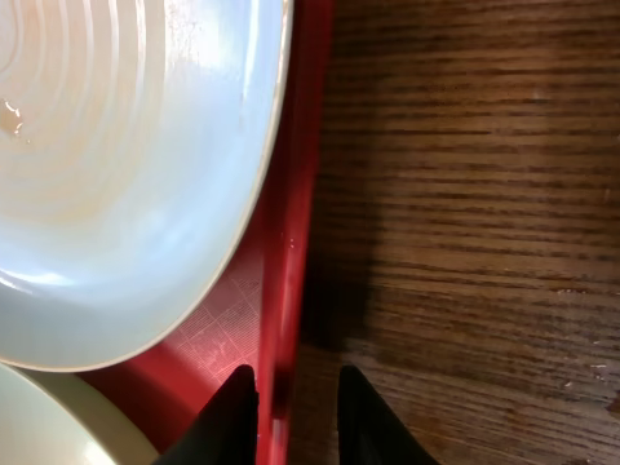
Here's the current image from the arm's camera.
Prompt: in the image, relative to the plate @ [84, 110], is the red tray @ [239, 330] left or right? Format: JSON
Response: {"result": "right"}

Prompt: I need the image direction: is the red tray @ [239, 330] up or down from the plate @ [84, 110] in this shot? Format: JSON
Response: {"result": "down"}

